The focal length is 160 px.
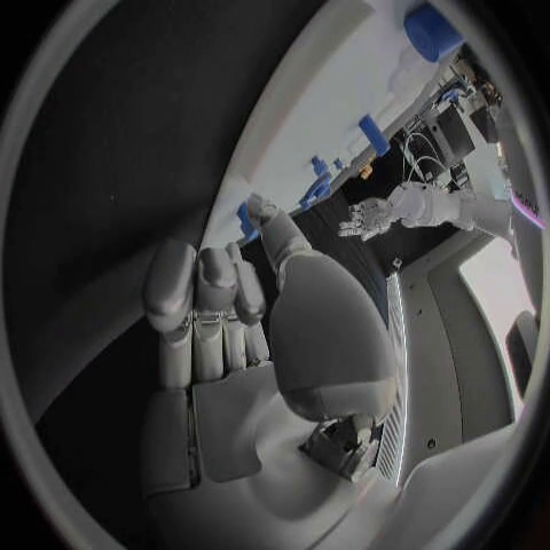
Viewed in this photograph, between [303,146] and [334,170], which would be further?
[334,170]

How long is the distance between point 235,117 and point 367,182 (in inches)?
113.40

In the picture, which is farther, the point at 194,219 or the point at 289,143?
the point at 194,219

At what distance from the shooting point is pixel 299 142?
8.7cm

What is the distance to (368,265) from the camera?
74.38 inches

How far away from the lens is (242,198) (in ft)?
0.418

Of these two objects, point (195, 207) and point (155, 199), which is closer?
point (155, 199)

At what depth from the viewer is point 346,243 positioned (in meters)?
1.626

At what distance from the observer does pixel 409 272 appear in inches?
79.22

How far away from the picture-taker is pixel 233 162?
8.4 centimetres

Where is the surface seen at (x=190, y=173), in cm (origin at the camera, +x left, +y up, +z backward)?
(4.4, 4.4, -7.1)

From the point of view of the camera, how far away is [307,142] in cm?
9.3

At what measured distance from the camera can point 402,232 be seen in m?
1.947

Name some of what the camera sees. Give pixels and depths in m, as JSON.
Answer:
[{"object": "peg", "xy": [243, 219], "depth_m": 0.132}]

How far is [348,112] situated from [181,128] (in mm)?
115

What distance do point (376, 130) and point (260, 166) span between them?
12.6cm

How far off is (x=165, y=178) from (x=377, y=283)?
249.2 cm

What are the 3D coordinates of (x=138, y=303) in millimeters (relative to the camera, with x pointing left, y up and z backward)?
(142, -24, -129)
